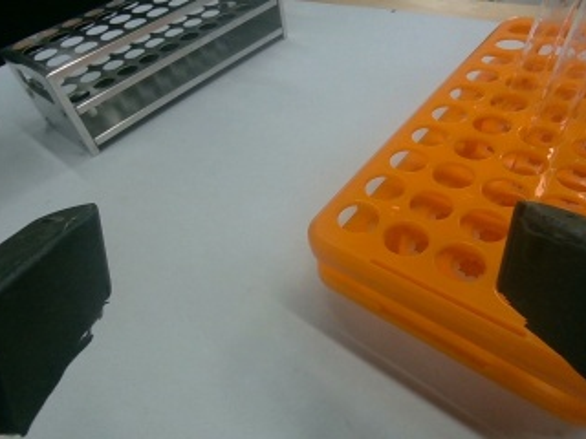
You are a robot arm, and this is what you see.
Let me know the depth of pixel <178, 141>.
0.322 m

Please determine how far apart the metal rack near <134, 55> and pixel <187, 408> are.
0.286 m

Camera-to-pixel <187, 408> range?
0.175 m

Which is closer: pixel <277, 333>, pixel <169, 37>?
Pixel <277, 333>

